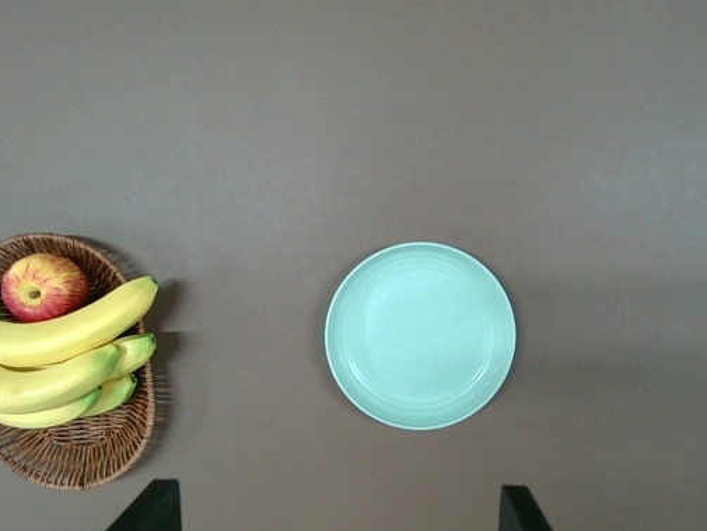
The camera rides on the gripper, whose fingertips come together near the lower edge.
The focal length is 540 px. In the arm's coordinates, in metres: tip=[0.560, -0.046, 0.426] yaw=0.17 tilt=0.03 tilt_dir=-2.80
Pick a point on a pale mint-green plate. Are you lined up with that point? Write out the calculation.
Pale mint-green plate: at (419, 331)
Going straight down, the gripper lands at: (376, 331)
Gap right in the image ~ 0.047 m
Gap up in the image ~ -0.001 m
Image right, in the arm's axes = (cos(yaw), sin(yaw)) = (cos(0.17), sin(0.17)) = (0.986, 0.169)
Image up, in the arm's axes = (-sin(yaw), cos(yaw)) = (-0.169, 0.986)
Move = gap right * image right + gap up * image up = 0.047 * (0.986, 0.169) + (-0.001) * (-0.169, 0.986) = (0.047, 0.007) m
New position = tip + move = (0.560, -0.046) + (0.047, 0.007) = (0.607, -0.039) m
Length of the move = sqrt(0.047**2 + 0.007**2) = 0.048 m
Lined up (within 0.02 m)? 0.048 >= 0.02, so no
